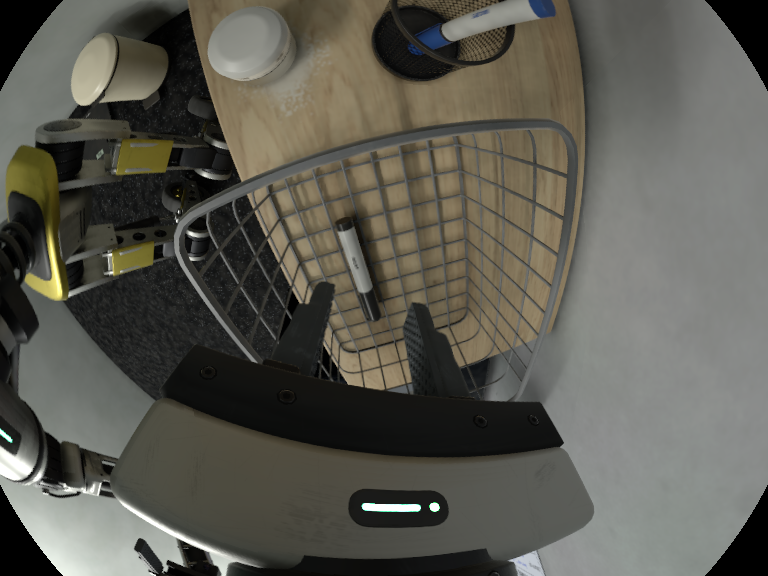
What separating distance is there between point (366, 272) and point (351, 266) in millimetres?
19

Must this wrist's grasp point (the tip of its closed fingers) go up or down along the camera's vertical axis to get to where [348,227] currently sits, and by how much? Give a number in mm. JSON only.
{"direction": "up", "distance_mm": 69}

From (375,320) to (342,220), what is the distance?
132mm

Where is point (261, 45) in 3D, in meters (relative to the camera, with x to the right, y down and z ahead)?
(-0.082, -0.162, 0.106)

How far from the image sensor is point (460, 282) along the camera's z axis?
1.105ft

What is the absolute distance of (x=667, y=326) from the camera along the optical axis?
17.6cm

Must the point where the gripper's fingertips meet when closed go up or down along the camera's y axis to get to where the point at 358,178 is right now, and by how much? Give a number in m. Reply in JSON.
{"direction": "up", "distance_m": 0.118}

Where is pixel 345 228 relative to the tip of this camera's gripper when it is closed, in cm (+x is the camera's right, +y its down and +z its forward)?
(-2.9, -6.8, 9.1)

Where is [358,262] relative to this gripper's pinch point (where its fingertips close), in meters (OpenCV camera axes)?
(-0.018, -0.038, 0.116)

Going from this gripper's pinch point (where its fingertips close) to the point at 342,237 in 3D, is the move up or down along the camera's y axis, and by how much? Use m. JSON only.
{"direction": "up", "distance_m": 0.061}

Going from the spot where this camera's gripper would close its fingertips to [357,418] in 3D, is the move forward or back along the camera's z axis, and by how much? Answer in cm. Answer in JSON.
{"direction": "back", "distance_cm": 9.8}

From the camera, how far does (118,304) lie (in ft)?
3.425

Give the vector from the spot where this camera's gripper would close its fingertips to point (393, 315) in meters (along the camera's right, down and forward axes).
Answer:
(0.021, 0.026, 0.198)

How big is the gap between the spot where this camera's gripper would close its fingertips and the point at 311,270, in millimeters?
158

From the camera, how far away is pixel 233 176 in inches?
34.09

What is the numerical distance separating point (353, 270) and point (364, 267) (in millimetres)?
12

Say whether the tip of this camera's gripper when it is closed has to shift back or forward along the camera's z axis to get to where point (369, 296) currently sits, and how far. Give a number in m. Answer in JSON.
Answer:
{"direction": "forward", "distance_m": 0.144}

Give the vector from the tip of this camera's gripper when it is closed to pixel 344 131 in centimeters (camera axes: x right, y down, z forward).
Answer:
(-2.8, -15.5, 5.5)

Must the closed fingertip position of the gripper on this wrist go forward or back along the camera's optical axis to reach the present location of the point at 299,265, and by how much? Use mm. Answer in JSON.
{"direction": "forward", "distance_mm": 121}

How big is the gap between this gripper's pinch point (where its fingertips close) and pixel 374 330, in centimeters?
21.5
